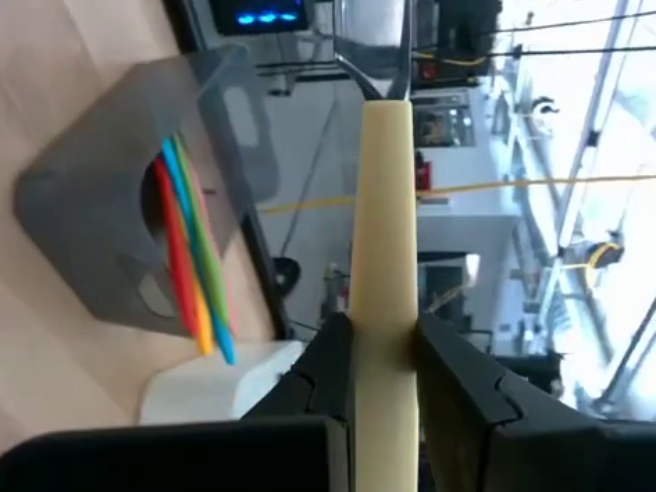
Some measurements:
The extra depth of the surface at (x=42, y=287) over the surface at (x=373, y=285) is 16.1 cm.
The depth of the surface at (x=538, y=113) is 377.0 cm.
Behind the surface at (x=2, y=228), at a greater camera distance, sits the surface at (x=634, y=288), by 316.6 cm.
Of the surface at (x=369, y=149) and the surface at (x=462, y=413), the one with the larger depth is the surface at (x=369, y=149).
